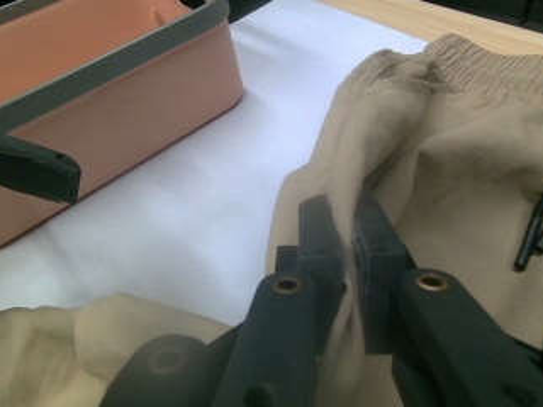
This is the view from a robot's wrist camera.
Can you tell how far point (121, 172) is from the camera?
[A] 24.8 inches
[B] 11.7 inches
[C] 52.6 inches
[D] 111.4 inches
[B] 11.7 inches
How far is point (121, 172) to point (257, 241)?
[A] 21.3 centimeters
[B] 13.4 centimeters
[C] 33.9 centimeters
[B] 13.4 centimeters
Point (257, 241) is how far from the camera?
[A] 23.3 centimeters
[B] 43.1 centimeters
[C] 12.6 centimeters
[A] 23.3 centimeters
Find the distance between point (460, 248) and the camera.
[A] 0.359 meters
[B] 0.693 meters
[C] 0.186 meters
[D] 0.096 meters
[C] 0.186 meters
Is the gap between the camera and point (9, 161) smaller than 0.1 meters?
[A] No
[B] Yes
[A] No
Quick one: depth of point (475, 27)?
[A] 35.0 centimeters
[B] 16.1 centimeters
[A] 35.0 centimeters
